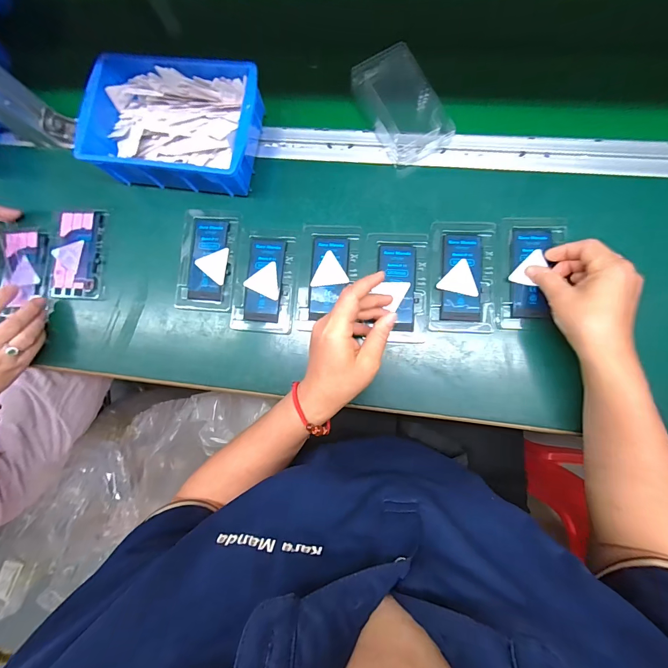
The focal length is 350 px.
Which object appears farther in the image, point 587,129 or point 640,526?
point 587,129

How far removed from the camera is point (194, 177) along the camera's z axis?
16.04 inches

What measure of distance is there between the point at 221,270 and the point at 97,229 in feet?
0.59

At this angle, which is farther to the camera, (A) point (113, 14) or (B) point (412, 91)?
(A) point (113, 14)

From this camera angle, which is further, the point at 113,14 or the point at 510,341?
the point at 113,14

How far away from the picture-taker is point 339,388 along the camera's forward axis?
1.081 ft

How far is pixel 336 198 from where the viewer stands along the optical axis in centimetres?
43.7

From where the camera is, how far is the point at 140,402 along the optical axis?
36.26 inches

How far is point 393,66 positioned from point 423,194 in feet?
0.51

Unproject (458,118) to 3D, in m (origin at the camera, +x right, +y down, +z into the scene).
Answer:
(0.385, -0.670, 1.085)

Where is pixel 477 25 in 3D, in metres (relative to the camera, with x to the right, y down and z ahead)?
(0.383, -0.821, 0.930)

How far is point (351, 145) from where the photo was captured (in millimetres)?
447

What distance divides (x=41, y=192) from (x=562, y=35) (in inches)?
47.24

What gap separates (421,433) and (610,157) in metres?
0.43

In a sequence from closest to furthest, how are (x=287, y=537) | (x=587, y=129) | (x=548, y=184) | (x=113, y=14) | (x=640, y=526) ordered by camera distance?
1. (x=287, y=537)
2. (x=640, y=526)
3. (x=548, y=184)
4. (x=113, y=14)
5. (x=587, y=129)

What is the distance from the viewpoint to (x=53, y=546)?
673 millimetres

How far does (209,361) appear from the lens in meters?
0.44

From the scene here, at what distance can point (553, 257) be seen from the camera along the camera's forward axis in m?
0.38

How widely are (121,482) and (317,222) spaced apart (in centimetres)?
64.6

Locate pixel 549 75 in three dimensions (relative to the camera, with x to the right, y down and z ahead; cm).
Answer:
(58.5, -70.3, 94.9)

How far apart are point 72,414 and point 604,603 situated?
816 millimetres

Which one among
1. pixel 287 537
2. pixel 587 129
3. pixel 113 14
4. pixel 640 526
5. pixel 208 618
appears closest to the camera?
pixel 208 618

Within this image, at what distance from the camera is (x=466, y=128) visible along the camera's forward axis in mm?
1102
